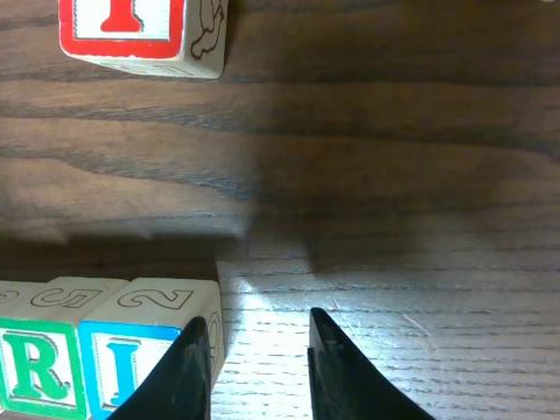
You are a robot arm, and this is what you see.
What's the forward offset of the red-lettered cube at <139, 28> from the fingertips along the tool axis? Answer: 16 mm
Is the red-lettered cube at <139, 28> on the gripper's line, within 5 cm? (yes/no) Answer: No
